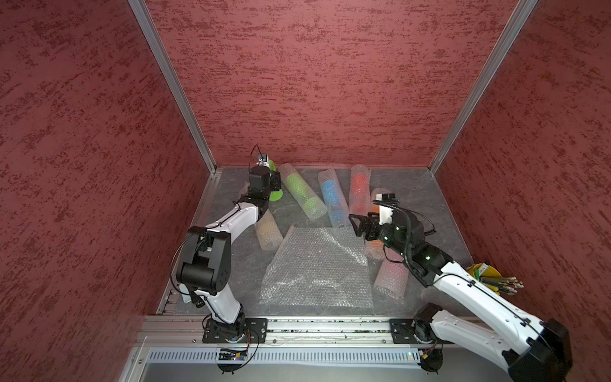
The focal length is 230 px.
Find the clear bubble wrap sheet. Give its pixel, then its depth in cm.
(309, 260), 90.6 cm
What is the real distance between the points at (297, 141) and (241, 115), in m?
0.280
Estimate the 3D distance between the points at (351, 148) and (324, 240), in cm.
49.0
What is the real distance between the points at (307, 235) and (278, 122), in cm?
52.0
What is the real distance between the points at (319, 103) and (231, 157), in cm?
55.5
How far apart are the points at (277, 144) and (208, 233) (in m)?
0.708
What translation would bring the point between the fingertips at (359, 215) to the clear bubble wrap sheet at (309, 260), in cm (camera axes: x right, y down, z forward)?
-17.1, 19.5, 13.7
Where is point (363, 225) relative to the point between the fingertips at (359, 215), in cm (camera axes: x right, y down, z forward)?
-0.8, 2.1, -9.6
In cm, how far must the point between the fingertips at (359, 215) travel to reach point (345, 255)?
24.0
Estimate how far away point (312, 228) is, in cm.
99.3
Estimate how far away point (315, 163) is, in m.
1.259
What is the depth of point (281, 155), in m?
1.205
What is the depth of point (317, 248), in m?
0.943
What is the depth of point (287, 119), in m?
1.029
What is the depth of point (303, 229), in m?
0.997
